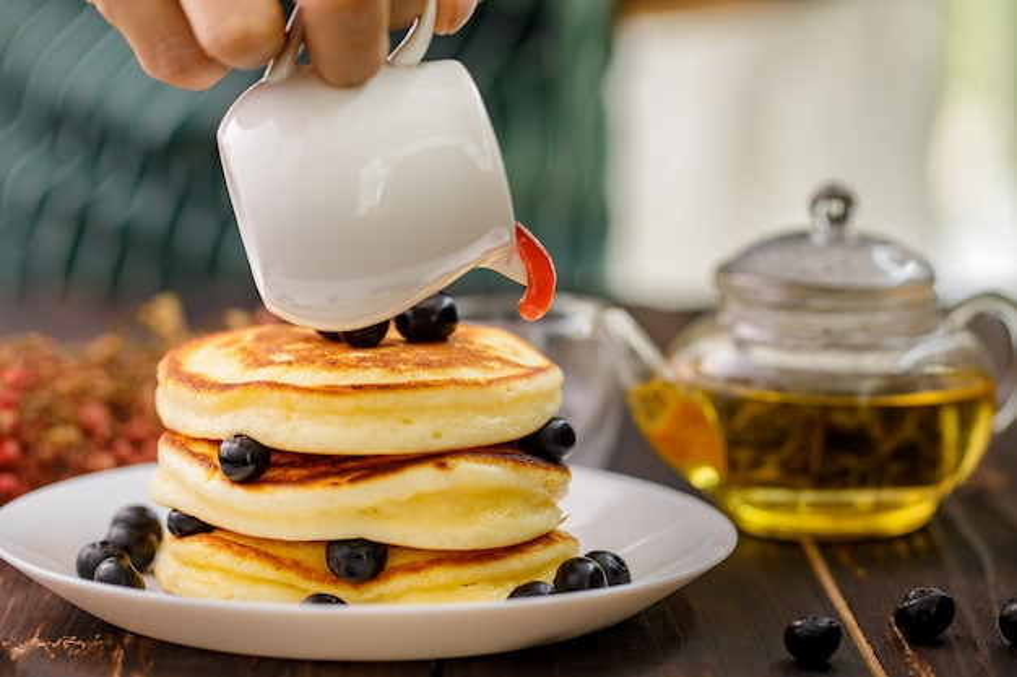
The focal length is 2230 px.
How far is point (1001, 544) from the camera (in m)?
0.676
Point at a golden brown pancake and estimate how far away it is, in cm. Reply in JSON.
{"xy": [312, 572], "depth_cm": 56.0}
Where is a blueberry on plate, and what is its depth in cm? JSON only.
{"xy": [429, 320], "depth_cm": 59.5}
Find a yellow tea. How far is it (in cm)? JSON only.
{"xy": [821, 452], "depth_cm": 67.0}
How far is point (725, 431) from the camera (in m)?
0.683
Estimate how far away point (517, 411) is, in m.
0.573
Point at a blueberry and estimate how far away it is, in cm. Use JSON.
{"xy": [925, 614], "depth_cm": 57.1}
